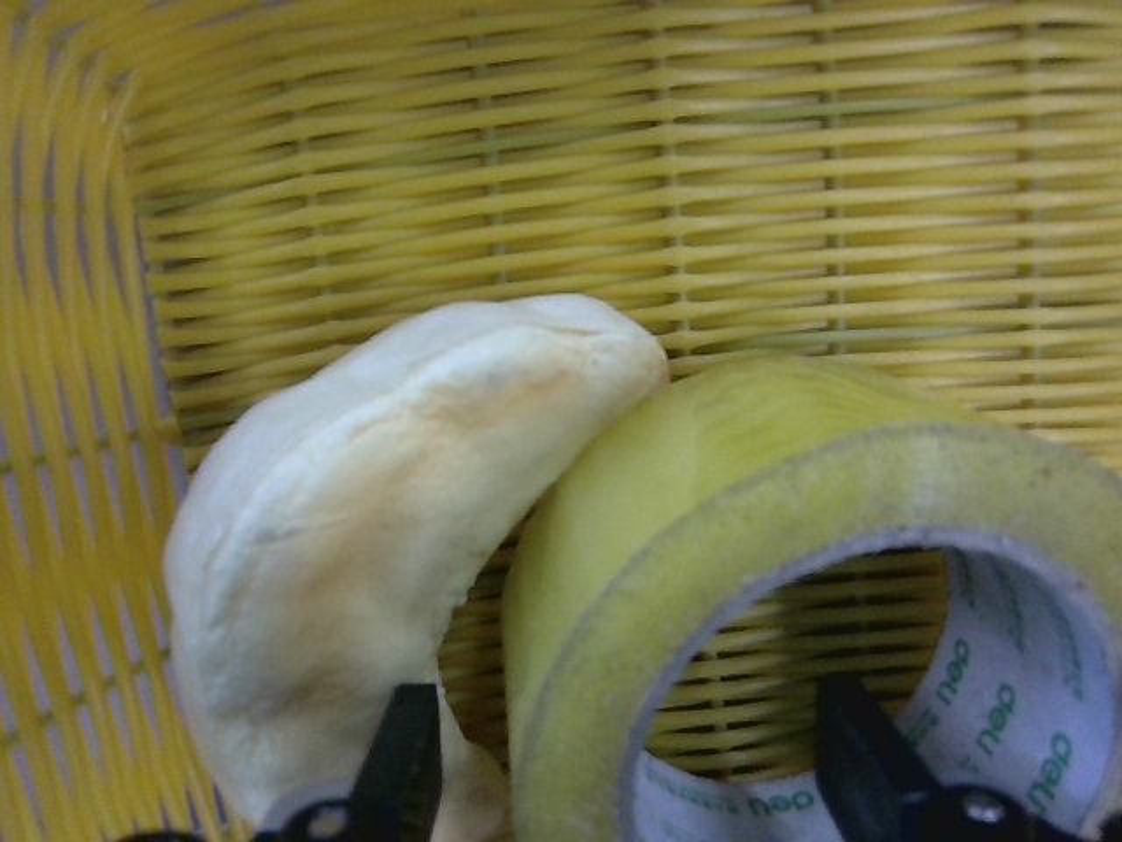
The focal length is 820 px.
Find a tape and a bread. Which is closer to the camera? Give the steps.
Tape: pixel (702, 509), depth: about 11.1 cm
Bread: pixel (353, 528), depth: about 13.1 cm
Depths: 11.1 < 13.1
Closer to the camera: tape
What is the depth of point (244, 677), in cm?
12.9
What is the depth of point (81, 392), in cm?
15.2
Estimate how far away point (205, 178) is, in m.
0.158
